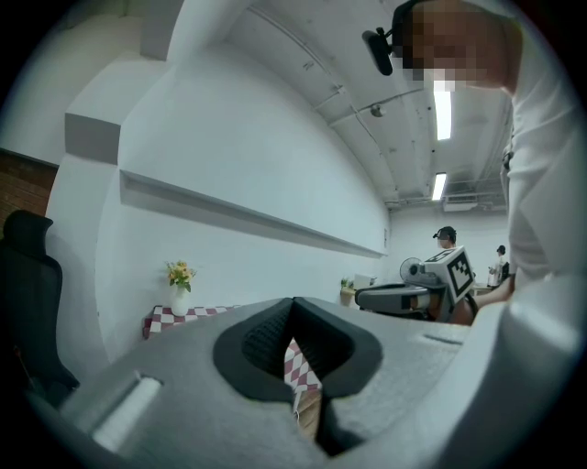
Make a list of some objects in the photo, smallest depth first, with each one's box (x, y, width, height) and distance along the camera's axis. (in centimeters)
1. yellow flower bouquet: [166, 261, 30, 31], 58.4 cm
2. green potted plant: [166, 261, 30, 55], 58.4 cm
3. white flower vase: [170, 285, 21, 32], 60.2 cm

